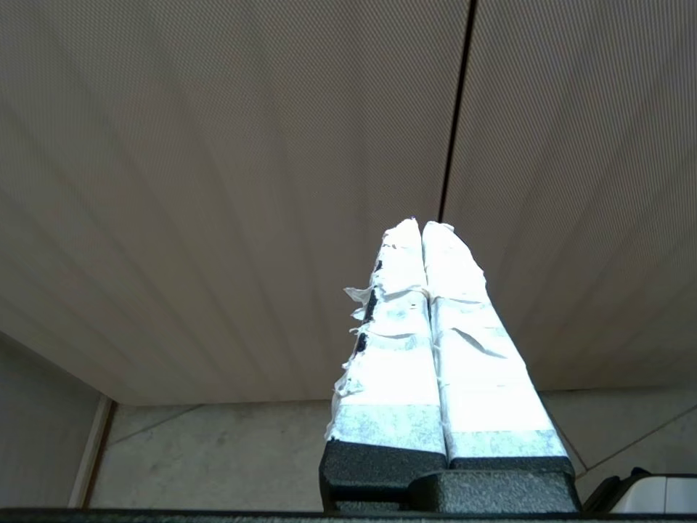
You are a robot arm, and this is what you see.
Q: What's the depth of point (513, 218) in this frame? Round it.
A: 32 centimetres
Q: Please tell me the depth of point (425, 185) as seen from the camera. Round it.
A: 29 centimetres
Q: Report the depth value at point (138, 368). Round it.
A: 56 centimetres
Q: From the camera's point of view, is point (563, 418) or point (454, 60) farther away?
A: point (563, 418)
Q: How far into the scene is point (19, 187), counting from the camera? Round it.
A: 30 centimetres
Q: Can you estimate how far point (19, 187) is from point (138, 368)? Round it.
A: 31 centimetres
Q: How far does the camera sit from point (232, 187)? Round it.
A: 30 centimetres
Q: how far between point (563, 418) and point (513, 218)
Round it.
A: 50 centimetres
